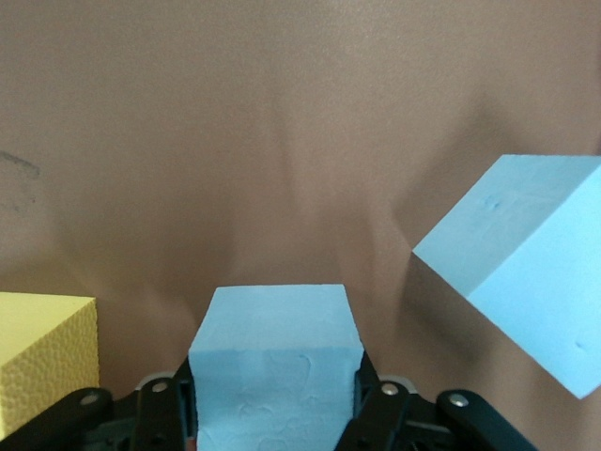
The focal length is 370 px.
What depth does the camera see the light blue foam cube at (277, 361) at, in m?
0.124 metres
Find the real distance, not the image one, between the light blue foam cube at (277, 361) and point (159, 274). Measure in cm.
8.2 centimetres
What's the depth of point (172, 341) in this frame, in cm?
18.2 centimetres
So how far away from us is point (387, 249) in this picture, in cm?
17.4 centimetres
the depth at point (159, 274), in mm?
174 millimetres
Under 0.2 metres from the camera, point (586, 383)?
yes
